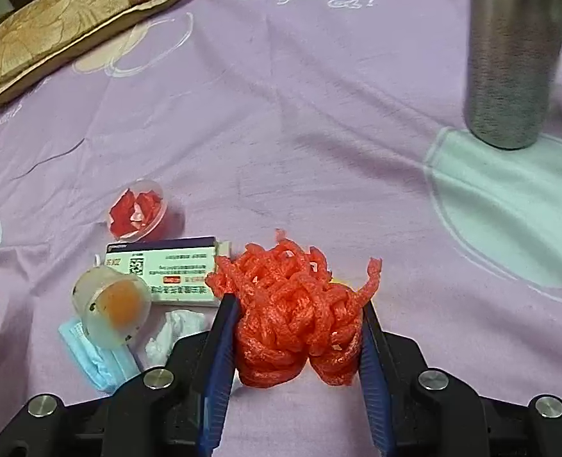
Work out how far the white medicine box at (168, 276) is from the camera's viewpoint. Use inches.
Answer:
It's roughly 10.5 inches from the lens.
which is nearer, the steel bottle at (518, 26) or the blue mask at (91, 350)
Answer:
the steel bottle
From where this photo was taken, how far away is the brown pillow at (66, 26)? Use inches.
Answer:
Looks like 21.1 inches.
